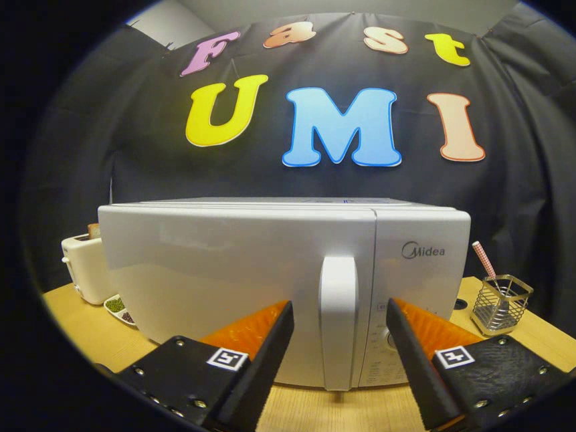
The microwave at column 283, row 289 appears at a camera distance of 14.4 centimetres.
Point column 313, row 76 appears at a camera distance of 58.8 centimetres.
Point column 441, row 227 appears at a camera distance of 11.2 centimetres.
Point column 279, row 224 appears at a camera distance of 13.7 centimetres.
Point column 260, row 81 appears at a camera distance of 63.7 centimetres.
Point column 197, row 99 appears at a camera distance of 70.6 centimetres.
